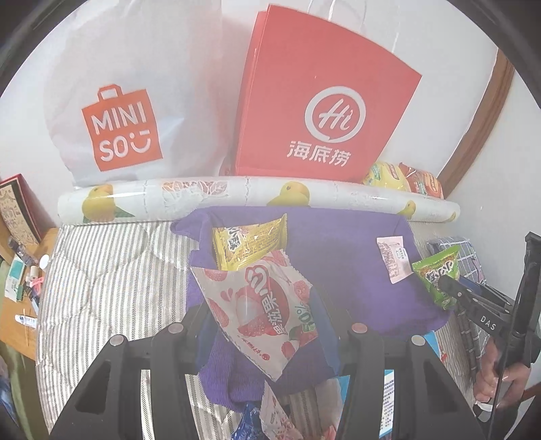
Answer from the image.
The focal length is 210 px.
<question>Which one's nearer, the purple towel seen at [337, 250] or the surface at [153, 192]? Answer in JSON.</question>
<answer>{"answer": "surface at [153, 192]"}</answer>
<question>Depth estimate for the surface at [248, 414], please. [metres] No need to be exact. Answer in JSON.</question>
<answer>{"answer_m": 0.13}</answer>
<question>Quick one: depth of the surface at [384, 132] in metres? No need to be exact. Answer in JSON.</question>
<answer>{"answer_m": 0.25}</answer>
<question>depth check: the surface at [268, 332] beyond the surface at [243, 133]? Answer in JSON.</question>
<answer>{"answer": false}</answer>
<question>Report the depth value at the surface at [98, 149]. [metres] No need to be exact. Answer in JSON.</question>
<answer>{"answer_m": 0.17}</answer>
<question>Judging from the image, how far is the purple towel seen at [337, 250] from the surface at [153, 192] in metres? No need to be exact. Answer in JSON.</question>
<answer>{"answer_m": 0.26}</answer>
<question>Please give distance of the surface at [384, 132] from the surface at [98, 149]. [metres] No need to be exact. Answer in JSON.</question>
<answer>{"answer_m": 0.38}</answer>
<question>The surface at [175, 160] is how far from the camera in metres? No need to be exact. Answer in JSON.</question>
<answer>{"answer_m": 0.21}</answer>
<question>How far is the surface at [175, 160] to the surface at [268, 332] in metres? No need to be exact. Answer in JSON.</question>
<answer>{"answer_m": 0.21}</answer>
